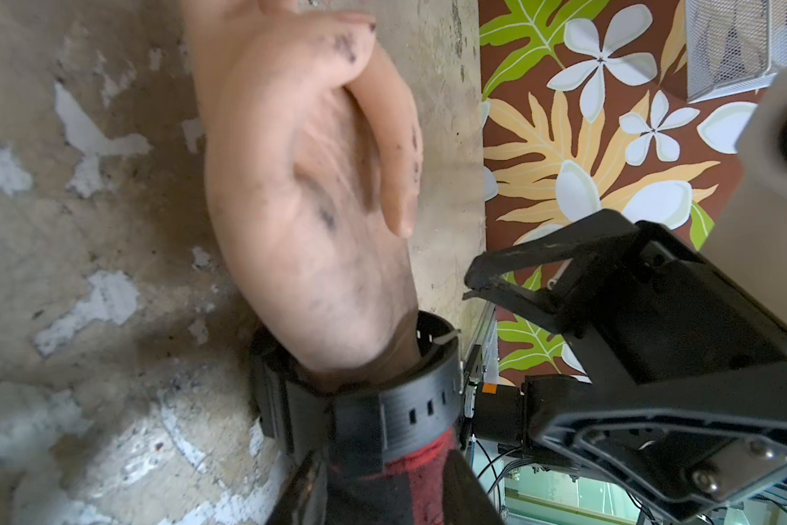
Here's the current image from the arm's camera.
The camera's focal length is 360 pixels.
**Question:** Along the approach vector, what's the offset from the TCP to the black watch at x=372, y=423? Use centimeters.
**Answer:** 0.9 centimeters along the approach axis.

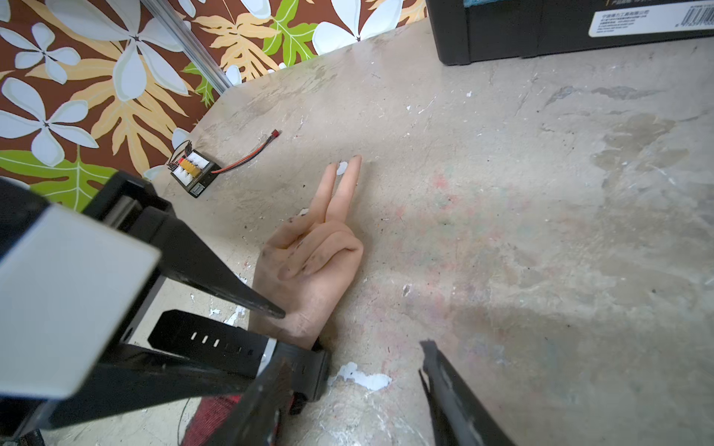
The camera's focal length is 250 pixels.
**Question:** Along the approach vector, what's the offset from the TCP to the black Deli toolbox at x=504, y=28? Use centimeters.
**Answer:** 26.2 centimeters along the approach axis.

